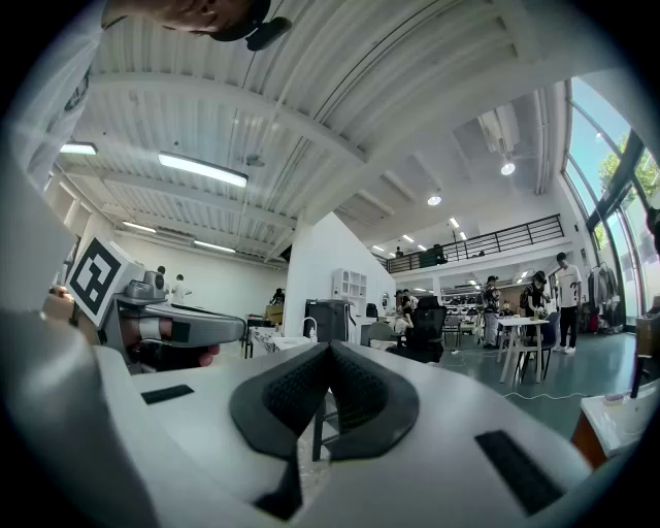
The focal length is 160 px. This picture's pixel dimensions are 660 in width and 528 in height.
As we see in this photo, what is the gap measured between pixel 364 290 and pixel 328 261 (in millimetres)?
1298

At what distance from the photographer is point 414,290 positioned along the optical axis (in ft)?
21.51

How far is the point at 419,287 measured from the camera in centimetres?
635.0

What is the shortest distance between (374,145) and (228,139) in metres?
1.56

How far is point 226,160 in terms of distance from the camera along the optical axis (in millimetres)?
1502

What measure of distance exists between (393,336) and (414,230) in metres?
6.10

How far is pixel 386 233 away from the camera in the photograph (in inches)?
301.53

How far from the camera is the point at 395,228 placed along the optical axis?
7291 millimetres

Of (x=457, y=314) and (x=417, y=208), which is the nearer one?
(x=457, y=314)

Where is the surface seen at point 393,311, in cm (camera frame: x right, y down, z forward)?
(209.9, 155.5, 489.6)

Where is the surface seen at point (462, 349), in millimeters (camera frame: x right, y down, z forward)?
(3000, 1903, 2661)

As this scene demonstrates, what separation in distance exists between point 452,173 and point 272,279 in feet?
24.71

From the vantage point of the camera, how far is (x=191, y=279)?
3.60 meters

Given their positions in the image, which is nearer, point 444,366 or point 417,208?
point 444,366

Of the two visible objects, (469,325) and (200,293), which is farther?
(469,325)

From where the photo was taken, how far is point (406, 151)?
114.8cm

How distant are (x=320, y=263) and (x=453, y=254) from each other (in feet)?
18.79

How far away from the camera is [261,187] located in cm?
204.1

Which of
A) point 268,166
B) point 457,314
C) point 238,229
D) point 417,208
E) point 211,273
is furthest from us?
point 417,208

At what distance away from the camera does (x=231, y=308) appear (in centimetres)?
408.9

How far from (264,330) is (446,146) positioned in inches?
269.82

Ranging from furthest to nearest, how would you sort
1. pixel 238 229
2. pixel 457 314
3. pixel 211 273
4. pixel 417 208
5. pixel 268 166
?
pixel 417 208
pixel 457 314
pixel 211 273
pixel 238 229
pixel 268 166

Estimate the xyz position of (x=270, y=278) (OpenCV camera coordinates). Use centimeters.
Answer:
(-195.1, 43.8, 487.5)
